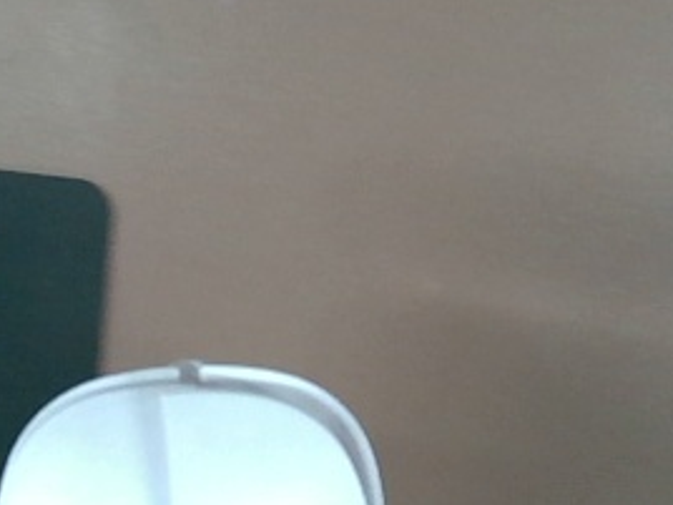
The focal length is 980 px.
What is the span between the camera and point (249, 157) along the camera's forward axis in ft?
0.950

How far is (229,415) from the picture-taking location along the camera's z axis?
12.7 centimetres

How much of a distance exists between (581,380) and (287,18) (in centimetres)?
13.8

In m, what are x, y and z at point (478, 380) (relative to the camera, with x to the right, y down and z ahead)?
(0.042, 0.039, 0.298)

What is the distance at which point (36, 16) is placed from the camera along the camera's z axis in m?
0.284

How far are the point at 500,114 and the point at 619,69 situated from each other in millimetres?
35

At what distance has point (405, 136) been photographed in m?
0.288

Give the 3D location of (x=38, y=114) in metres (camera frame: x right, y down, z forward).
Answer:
(-0.089, -0.041, 0.288)

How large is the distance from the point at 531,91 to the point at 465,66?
0.020 metres

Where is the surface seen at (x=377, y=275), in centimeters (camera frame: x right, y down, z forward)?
(1.2, 0.7, 29.4)

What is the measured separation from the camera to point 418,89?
287mm

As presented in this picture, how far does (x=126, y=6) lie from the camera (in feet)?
0.932

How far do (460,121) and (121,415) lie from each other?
0.602 feet

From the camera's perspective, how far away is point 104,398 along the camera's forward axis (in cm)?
12.7

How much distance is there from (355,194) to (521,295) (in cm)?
5.8

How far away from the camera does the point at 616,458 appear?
0.300 meters

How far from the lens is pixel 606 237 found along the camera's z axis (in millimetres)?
292
